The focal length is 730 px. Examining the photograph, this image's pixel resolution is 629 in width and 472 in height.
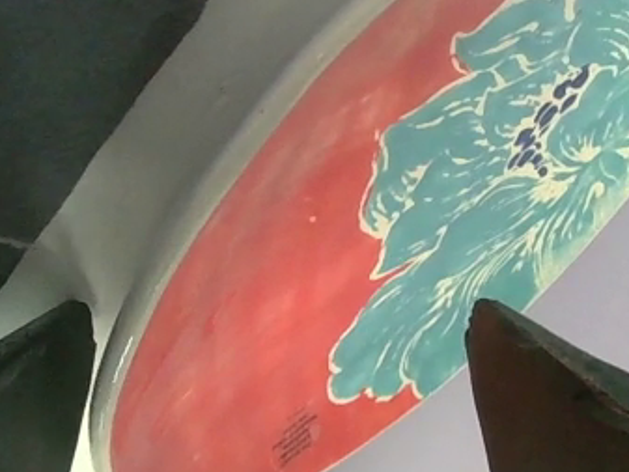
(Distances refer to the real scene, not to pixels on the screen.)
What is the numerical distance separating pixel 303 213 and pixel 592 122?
12.0cm

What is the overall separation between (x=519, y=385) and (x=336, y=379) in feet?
0.417

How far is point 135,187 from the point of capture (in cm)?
12.9

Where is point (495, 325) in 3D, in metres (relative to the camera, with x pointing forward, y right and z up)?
(0.130, 0.032, -0.016)

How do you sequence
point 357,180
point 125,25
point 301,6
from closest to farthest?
point 125,25 < point 301,6 < point 357,180

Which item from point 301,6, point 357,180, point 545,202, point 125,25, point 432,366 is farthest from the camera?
point 432,366

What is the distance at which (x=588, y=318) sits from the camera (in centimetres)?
33.1

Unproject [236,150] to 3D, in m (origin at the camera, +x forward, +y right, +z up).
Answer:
(0.097, -0.011, 0.011)

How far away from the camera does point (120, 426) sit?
5.25 inches

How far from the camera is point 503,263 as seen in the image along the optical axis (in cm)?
26.6

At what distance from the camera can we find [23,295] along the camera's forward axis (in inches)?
5.07

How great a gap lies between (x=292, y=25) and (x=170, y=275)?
0.165 feet

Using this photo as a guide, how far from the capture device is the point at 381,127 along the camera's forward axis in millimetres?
155

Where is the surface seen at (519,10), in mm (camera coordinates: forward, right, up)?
(156, 44, 48)

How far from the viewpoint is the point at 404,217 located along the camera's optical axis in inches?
7.70

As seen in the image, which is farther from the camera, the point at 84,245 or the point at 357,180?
the point at 357,180

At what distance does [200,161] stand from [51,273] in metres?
0.034

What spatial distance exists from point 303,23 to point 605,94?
0.129m

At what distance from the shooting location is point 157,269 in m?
0.105

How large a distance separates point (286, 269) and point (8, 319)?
0.064 metres

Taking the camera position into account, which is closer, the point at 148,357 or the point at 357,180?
the point at 148,357

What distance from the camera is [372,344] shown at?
9.56 inches

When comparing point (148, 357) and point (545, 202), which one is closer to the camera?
point (148, 357)
